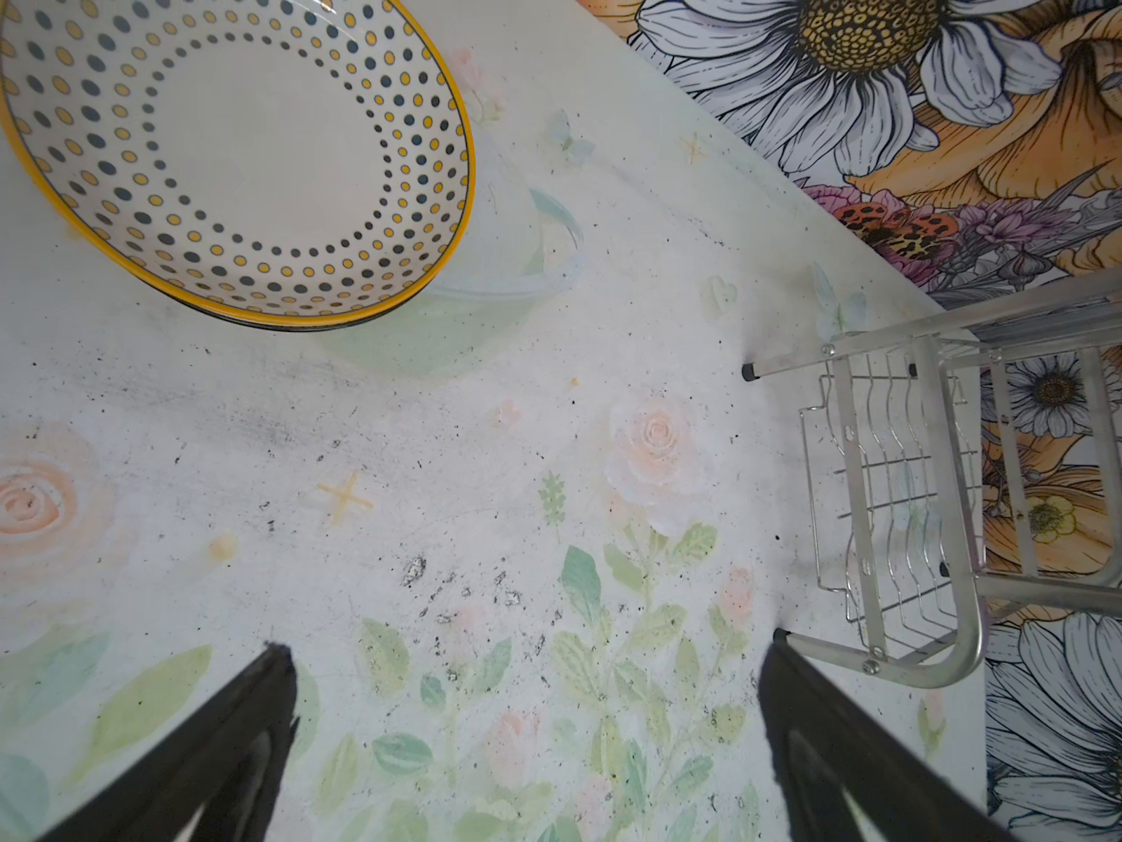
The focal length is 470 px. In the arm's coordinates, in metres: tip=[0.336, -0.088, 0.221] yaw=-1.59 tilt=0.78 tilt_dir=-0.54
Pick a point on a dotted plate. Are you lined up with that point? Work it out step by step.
Dotted plate: at (246, 142)
Spot straight below the gripper: (365, 563)
Offset right in the picture ≈ -0.078 m
Offset up in the picture ≈ 0.211 m
Picture right, in the arm's axes = (cos(yaw), sin(yaw)) = (cos(-1.59), sin(-1.59)) = (-0.019, -1.000)
Picture up, in the arm's axes = (-sin(yaw), cos(yaw)) = (1.000, -0.019)
Move = offset right * picture right + offset up * picture up = -0.078 * (-0.019, -1.000) + 0.211 * (1.000, -0.019) = (0.212, 0.074) m
Goal = tip + move = (0.336, -0.088) + (0.212, 0.074) = (0.548, -0.014) m
Distance to move = sqrt(0.212^2 + 0.074^2) = 0.225 m
Lined up (within 0.02 m)? 0.225 >= 0.02, so no
